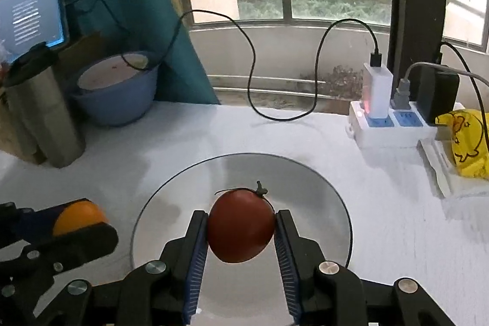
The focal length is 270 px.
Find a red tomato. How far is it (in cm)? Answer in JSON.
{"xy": [241, 226], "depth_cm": 10.6}
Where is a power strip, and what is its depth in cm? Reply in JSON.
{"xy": [391, 125], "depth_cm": 27.8}
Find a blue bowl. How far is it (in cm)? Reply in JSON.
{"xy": [117, 94], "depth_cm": 33.4}
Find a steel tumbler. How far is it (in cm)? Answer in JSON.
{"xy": [46, 116], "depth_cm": 27.7}
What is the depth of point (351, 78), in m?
1.590
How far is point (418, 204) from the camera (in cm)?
21.6
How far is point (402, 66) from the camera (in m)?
0.328
